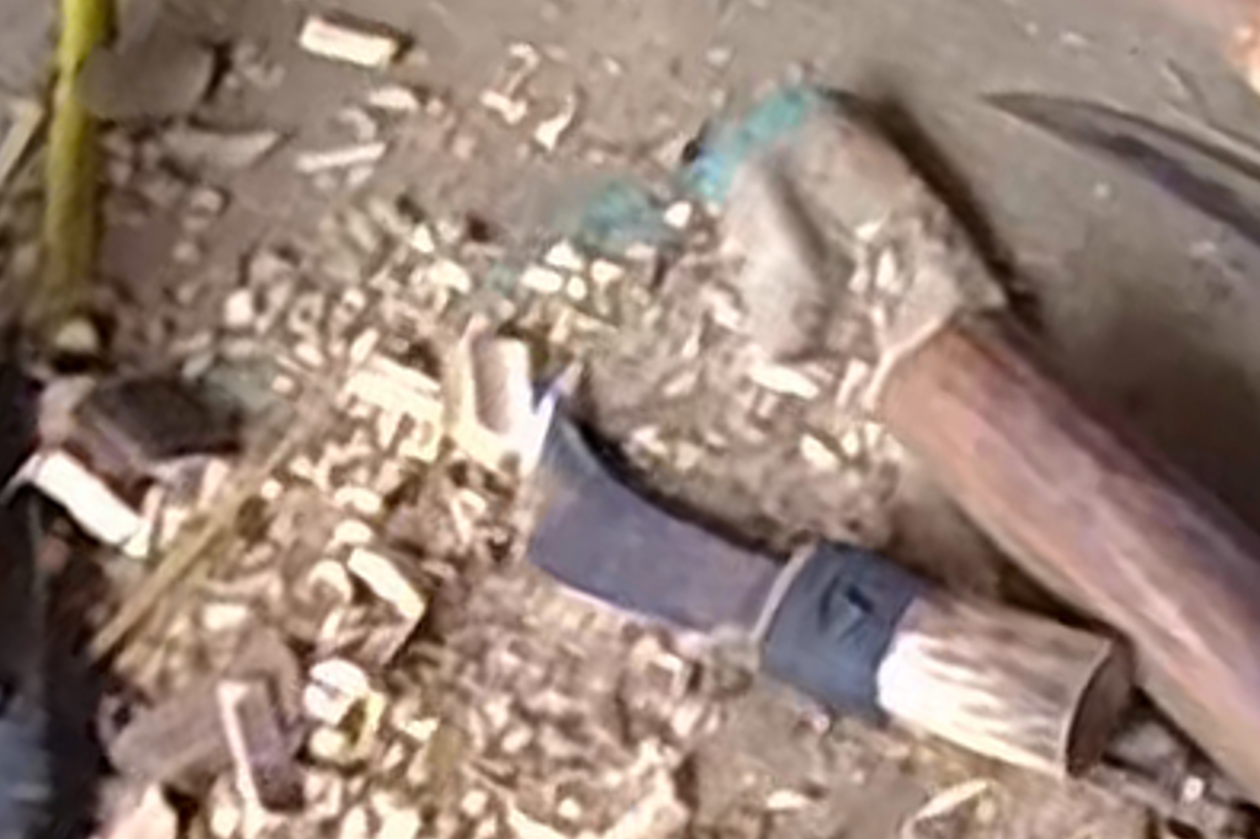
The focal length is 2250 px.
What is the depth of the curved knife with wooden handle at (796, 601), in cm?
73.0
